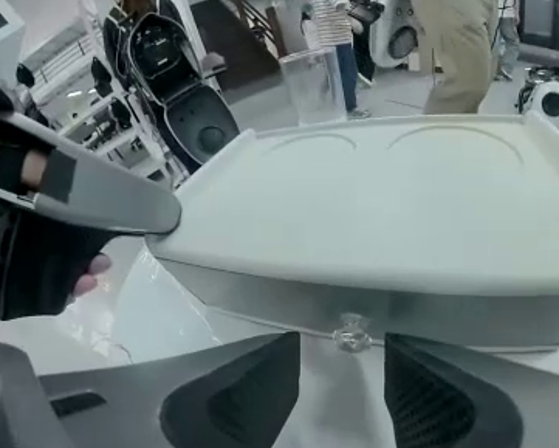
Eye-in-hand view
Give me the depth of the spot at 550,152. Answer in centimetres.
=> Approximately 7.5 centimetres.
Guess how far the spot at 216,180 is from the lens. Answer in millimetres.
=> It's roughly 178 millimetres from the lens.
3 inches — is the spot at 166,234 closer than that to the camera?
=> No.
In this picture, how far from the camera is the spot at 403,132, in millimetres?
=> I'd estimate 141 millimetres.
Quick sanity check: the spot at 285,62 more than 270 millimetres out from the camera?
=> No.
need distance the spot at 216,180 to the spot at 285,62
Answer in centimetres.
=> Estimated: 13.6 centimetres.
